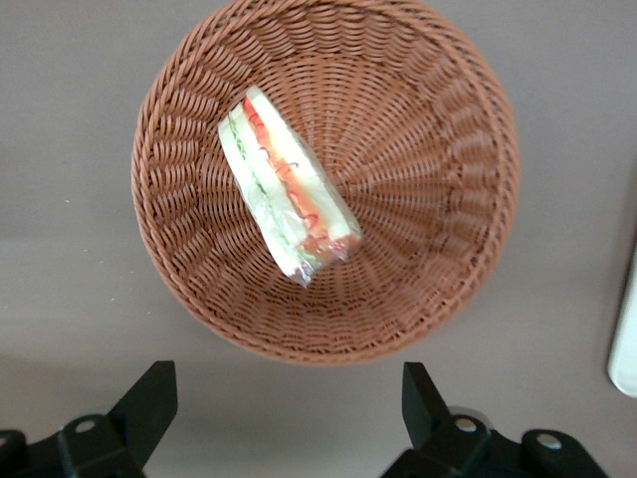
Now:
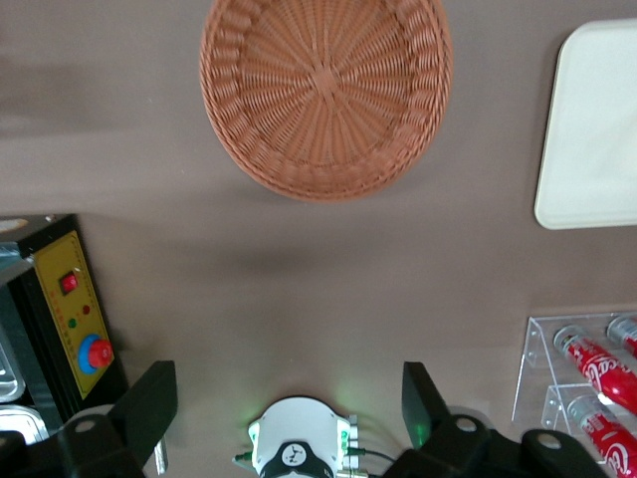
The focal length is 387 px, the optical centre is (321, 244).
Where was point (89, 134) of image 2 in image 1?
out of view
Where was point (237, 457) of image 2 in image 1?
out of view
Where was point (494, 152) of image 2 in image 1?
[557, 291]
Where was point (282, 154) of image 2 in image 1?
[256, 286]
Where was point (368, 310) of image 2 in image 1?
out of view
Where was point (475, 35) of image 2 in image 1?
[539, 137]
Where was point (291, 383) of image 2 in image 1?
out of view
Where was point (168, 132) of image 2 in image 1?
[92, 247]
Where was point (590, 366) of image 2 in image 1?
out of view
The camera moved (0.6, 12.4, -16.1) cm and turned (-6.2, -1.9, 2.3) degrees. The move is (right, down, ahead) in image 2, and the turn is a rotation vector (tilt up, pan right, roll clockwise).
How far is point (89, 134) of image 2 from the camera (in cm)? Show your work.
Match in image 1: out of view, so can't triangulate
Depth by eye ~ 52.5 cm
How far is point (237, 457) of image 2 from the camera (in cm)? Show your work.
Match in image 1: out of view, so can't triangulate
Depth by eye ~ 75.0 cm
